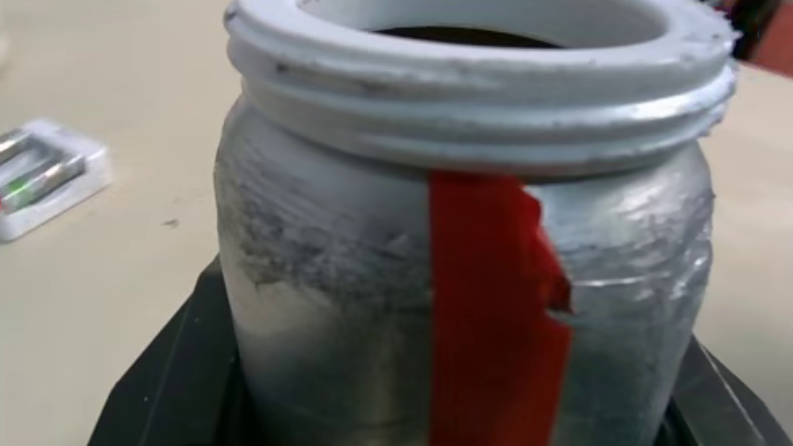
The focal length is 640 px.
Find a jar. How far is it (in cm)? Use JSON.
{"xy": [341, 250], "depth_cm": 5.4}
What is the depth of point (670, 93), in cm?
5.3
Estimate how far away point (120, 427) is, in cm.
6.0
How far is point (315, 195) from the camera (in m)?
0.06
